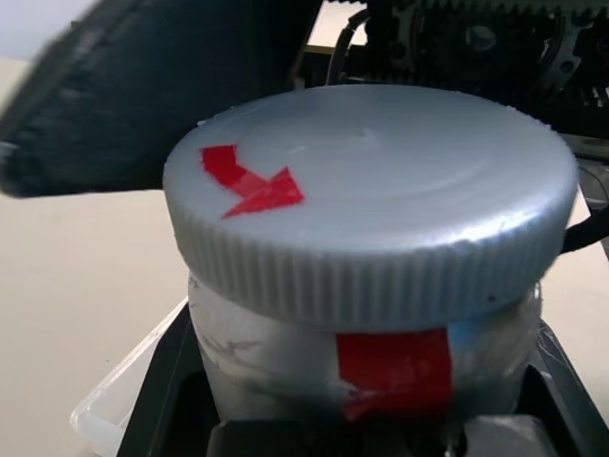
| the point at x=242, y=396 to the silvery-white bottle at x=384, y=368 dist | 24 mm. |
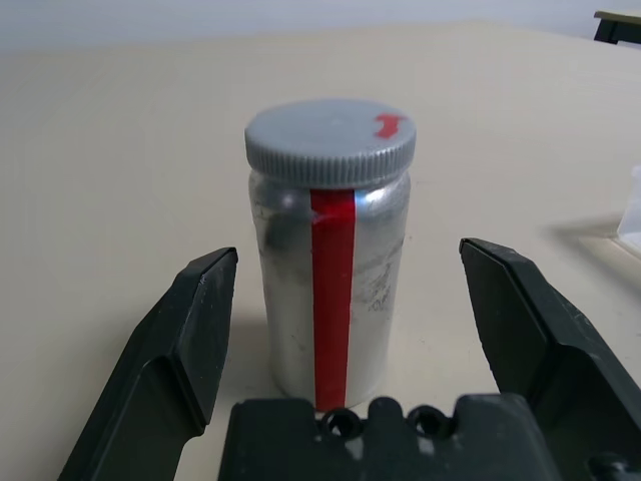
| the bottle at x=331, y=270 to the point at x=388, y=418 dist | 55 mm. |
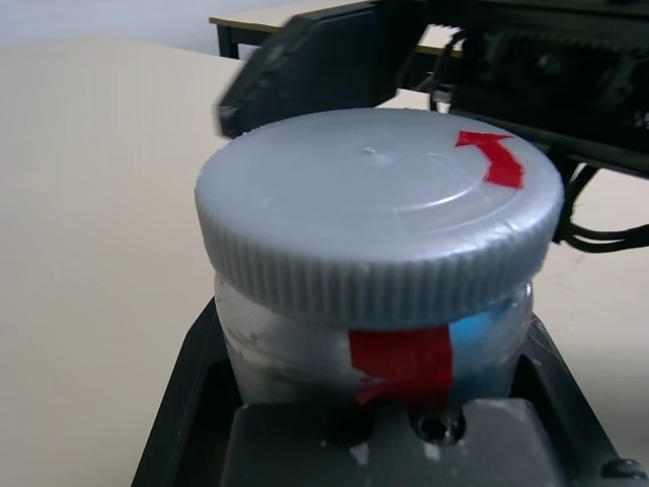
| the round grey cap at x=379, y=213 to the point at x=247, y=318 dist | 29 mm. |
